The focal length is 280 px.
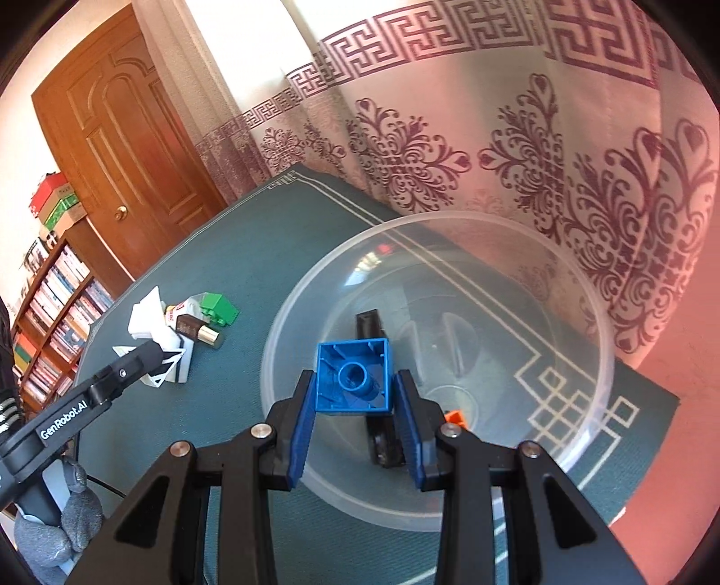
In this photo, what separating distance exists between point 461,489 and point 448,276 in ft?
0.62

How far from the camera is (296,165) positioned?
0.61 m

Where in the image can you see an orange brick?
(454, 416)

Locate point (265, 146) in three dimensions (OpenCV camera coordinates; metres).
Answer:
(-0.228, -0.401, 0.577)

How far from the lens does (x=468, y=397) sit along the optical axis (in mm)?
152

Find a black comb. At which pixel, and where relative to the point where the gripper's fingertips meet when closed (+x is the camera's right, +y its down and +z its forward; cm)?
[371, 324], offset (0.8, -2.5, 4.9)

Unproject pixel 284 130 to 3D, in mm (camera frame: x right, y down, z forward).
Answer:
(-176, -426, 548)

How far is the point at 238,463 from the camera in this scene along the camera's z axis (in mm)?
61

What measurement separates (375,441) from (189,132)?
1026mm

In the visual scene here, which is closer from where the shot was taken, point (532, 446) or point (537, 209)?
point (532, 446)

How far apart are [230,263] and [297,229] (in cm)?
11.2

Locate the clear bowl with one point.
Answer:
(599, 355)

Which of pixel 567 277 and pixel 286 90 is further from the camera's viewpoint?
pixel 286 90

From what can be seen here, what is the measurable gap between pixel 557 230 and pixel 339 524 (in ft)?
0.83

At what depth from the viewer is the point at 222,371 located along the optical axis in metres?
0.24

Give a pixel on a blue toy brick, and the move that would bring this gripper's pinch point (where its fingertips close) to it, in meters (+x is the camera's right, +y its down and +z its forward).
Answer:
[353, 375], offset (-0.003, -0.006, -0.011)

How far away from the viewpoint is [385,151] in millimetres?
232

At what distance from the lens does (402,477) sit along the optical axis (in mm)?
132

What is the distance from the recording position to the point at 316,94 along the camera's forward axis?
0.29 metres

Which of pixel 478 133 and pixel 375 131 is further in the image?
pixel 375 131

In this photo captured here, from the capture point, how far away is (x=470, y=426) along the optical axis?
0.14 meters
